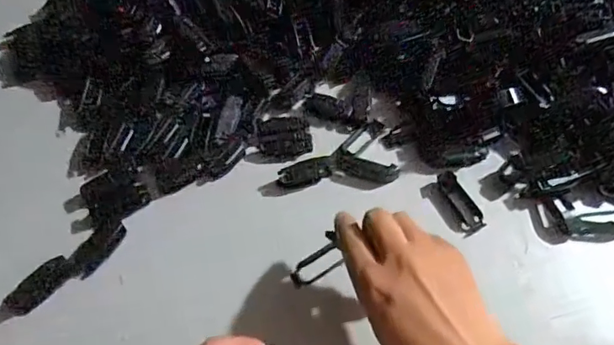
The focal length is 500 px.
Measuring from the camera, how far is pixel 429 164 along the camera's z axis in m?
0.451

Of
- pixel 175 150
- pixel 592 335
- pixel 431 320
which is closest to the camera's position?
pixel 431 320

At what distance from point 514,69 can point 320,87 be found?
175 millimetres

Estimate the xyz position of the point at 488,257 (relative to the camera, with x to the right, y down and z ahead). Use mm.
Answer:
(148, 69, 410)

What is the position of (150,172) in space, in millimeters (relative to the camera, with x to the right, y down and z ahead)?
(-134, 0, 431)

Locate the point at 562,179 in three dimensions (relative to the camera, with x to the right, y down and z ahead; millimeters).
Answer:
(220, 6, 433)

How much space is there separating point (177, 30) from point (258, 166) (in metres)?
0.146

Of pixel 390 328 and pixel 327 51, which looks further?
pixel 327 51

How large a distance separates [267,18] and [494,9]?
0.696ft

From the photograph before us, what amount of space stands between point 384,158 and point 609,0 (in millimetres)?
270

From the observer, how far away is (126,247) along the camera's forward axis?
0.402 m

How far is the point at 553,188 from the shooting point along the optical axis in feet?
1.419

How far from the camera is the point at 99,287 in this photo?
1.275ft

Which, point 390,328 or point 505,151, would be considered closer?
point 390,328

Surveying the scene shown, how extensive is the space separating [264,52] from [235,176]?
0.398ft

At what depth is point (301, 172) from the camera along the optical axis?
434mm

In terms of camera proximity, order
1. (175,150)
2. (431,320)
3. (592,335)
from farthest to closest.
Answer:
(175,150) > (592,335) > (431,320)

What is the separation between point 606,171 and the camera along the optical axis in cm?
43.0

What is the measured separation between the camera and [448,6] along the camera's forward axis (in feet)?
1.554

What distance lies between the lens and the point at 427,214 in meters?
0.428

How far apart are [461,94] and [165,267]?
0.982 ft

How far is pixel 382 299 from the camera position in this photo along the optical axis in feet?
0.974

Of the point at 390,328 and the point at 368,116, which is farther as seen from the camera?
the point at 368,116
